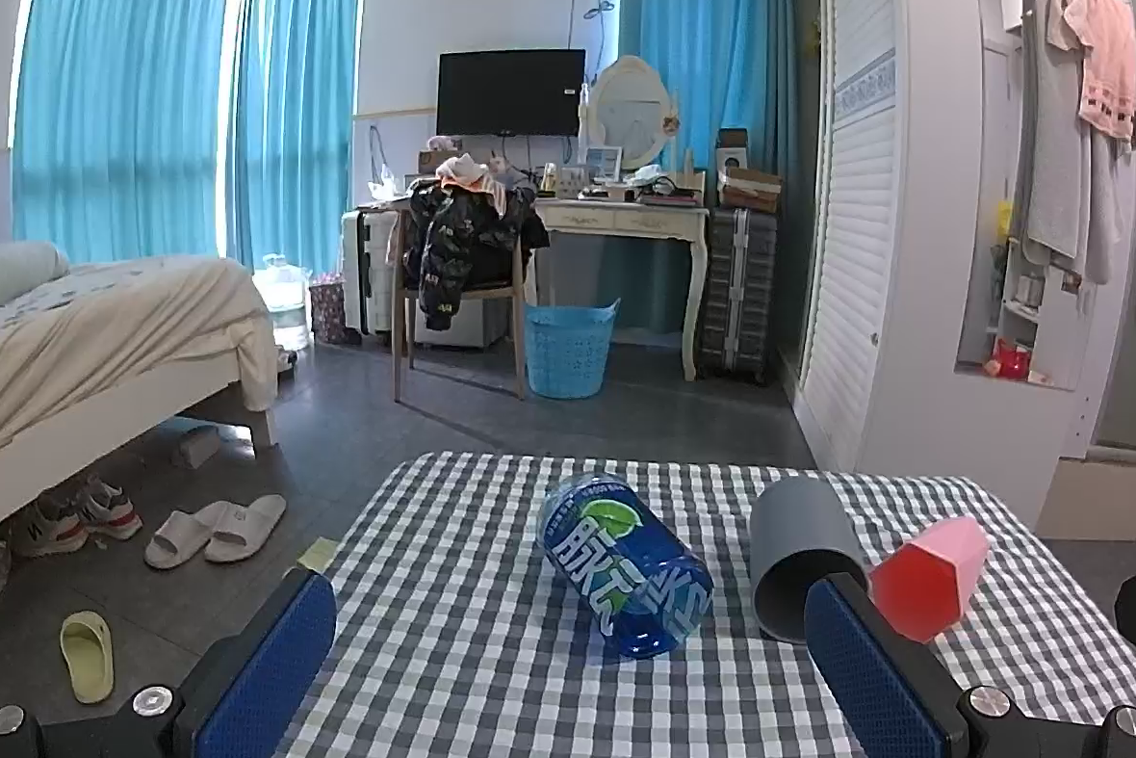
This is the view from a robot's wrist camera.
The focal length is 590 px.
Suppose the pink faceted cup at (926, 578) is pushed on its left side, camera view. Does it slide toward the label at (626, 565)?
no
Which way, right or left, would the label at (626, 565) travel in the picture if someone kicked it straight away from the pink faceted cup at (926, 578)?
left
